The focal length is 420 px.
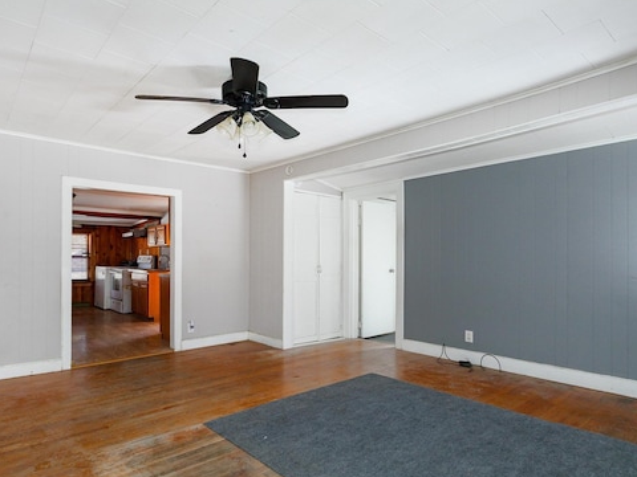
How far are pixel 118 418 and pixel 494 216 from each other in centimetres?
407

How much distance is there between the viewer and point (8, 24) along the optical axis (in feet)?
6.74

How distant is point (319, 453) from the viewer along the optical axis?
2.53m

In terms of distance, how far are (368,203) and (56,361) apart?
4436mm

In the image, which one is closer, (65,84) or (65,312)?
(65,84)

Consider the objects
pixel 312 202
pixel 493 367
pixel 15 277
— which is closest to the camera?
pixel 15 277

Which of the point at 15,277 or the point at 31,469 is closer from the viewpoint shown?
the point at 31,469

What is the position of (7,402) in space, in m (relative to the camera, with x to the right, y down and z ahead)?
(-2.52, 1.33, 3.18)

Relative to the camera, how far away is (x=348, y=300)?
6065mm

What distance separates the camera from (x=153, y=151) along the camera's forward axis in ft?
15.4

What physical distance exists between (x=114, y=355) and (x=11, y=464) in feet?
8.31

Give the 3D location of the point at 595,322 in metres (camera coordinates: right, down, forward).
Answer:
(2.47, 0.76, 4.02)

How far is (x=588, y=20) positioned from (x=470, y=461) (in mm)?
2501

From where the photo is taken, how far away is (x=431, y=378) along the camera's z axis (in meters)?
4.20

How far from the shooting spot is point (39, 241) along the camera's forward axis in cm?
403

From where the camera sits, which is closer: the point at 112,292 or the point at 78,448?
the point at 78,448

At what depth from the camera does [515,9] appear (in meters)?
2.17

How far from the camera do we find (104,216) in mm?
9036

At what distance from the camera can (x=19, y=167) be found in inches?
154

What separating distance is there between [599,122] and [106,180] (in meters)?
4.75

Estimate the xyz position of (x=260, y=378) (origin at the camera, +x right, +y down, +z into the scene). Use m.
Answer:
(-0.57, 1.36, 4.04)

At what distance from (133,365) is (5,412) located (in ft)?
4.72

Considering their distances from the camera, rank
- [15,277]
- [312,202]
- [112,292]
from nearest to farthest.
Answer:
1. [15,277]
2. [312,202]
3. [112,292]
